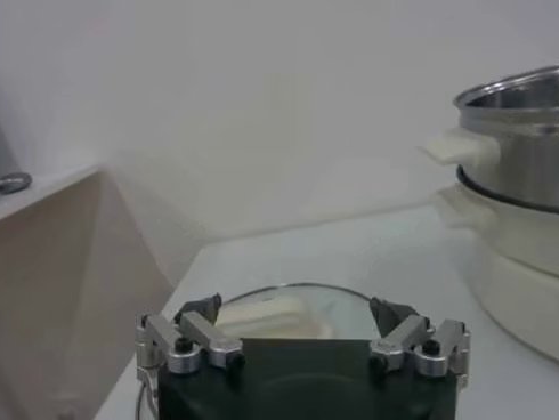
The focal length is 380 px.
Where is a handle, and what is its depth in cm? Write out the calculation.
Pixel: (464, 147)
Edges: (423, 145), (499, 148)
Apparent size = √((499 - 423)² + (148 - 145)²) = 76 px
Real size ≈ 6.6 cm
Depth = focal length · real size / apparent size = 380 · 6.6 / 76 = 33.0 cm
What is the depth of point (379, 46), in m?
0.631
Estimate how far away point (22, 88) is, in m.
0.718
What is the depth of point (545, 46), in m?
0.607
